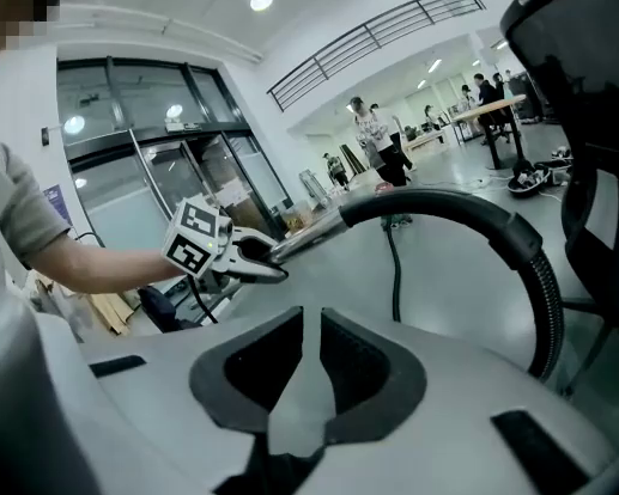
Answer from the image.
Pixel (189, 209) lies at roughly 0.2 metres from the camera.
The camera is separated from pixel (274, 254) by 0.3 metres.
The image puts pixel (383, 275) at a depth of 1.4 metres.
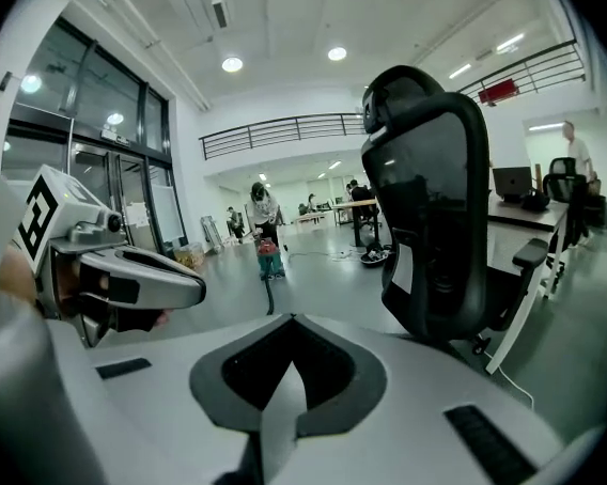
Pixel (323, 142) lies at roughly 4.5 metres from the camera.
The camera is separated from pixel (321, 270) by 2.1 metres.
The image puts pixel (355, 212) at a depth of 2.7 metres.
